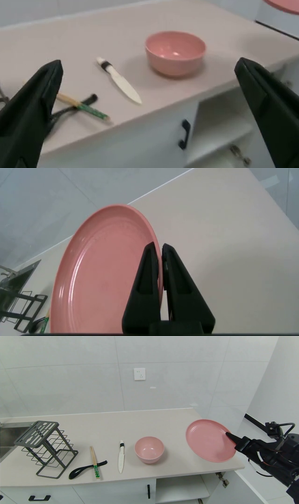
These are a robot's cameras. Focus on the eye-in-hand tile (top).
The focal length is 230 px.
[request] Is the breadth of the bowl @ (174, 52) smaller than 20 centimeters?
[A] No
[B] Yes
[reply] B
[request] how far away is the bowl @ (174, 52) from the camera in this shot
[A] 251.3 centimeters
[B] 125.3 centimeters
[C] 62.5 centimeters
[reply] C
